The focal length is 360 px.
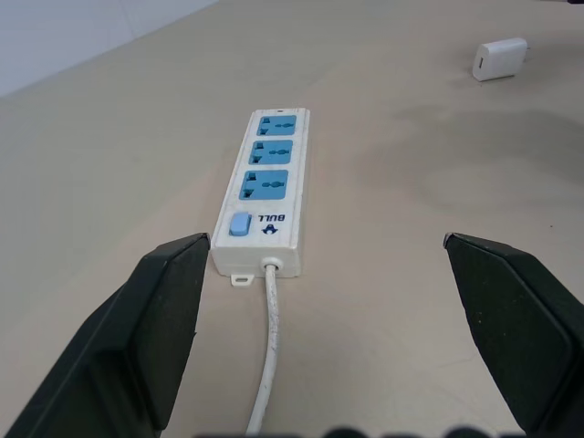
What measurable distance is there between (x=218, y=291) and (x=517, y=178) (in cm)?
25.2

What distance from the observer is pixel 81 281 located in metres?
0.26

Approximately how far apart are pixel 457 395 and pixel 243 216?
0.16 metres

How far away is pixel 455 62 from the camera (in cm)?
43.1

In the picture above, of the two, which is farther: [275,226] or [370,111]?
[370,111]

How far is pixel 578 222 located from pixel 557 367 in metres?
0.25

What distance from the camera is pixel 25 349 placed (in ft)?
0.74

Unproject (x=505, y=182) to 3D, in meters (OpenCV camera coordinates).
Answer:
(0.172, -0.031, 0.288)

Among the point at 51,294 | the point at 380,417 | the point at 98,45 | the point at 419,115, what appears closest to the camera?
the point at 380,417

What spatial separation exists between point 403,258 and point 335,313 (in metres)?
0.06

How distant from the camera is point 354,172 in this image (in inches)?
12.29

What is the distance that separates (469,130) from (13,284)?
40.4 centimetres

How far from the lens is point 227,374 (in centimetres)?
20.1

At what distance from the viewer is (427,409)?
18.2 centimetres

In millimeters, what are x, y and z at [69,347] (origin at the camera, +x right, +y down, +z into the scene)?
(-38, 22, 60)

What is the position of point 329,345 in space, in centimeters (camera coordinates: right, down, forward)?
(2.2, 7.2, 20.8)

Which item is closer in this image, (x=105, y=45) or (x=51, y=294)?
(x=51, y=294)

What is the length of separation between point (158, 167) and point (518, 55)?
0.40 metres

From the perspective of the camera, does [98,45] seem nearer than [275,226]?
No

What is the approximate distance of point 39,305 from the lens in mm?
246

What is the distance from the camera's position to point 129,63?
52.7 centimetres

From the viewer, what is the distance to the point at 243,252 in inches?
8.89

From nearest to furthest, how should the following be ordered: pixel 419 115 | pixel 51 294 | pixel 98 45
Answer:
pixel 51 294, pixel 419 115, pixel 98 45
